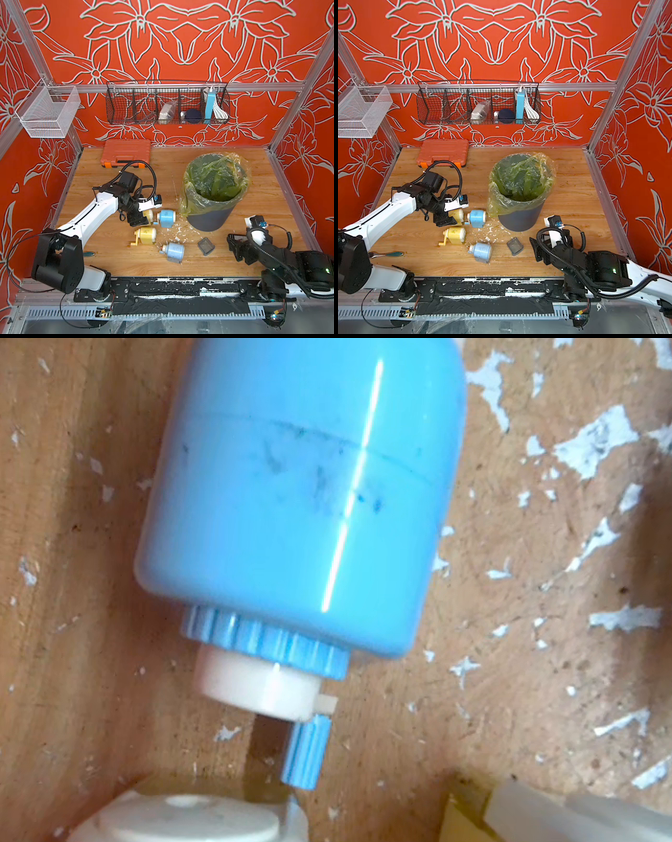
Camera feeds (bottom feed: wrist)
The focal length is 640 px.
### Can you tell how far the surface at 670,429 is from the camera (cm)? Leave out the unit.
20.3

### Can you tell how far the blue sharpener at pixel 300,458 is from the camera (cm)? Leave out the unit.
10.8

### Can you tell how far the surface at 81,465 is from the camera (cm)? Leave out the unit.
19.0

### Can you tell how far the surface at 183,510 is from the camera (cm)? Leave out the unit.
11.1

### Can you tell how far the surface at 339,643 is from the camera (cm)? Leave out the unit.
11.5

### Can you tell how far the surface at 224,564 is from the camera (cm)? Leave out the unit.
10.8

